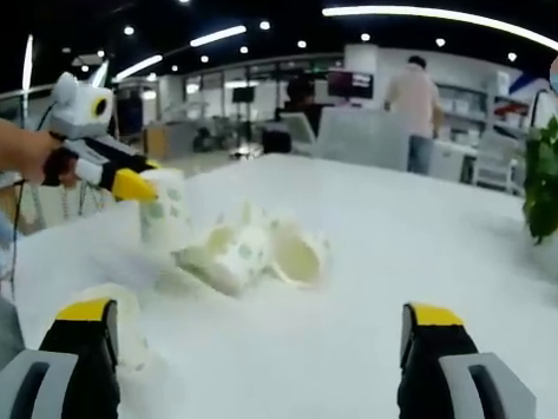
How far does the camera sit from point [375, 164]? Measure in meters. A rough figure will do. 1.07 meters
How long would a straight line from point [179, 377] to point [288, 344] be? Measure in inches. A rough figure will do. 5 inches
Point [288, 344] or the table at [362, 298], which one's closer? point [288, 344]
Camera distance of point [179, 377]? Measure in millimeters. 189 millimeters
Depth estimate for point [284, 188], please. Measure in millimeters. 746 millimeters
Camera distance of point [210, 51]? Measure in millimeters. 4823 millimeters
